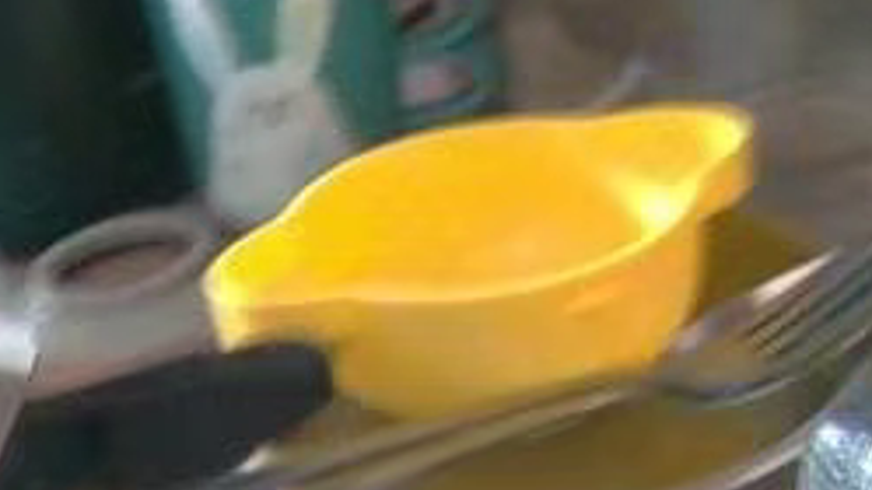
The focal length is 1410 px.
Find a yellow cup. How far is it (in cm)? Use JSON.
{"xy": [432, 264], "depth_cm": 39.3}
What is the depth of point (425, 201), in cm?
39.7
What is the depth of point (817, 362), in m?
0.325
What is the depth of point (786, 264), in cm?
35.7
